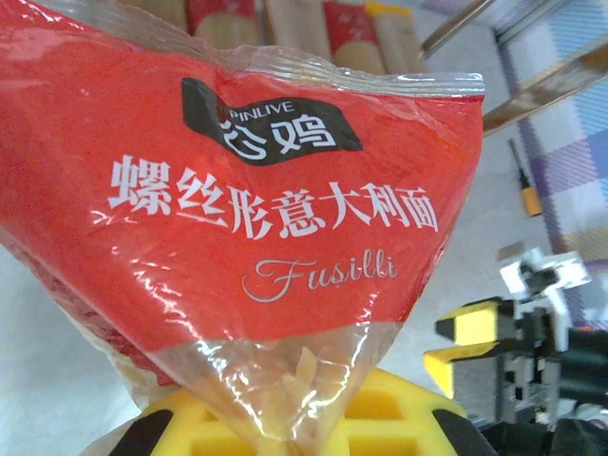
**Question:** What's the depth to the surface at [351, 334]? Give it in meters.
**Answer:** 0.07 meters

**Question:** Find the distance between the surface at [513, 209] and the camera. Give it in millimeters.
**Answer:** 693 millimeters

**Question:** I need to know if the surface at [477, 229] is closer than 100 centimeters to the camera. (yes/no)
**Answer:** yes

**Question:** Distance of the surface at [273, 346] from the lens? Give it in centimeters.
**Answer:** 6 centimeters

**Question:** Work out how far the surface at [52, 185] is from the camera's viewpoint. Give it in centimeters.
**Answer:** 7 centimeters

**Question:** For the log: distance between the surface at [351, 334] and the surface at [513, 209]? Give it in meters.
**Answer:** 0.74 meters

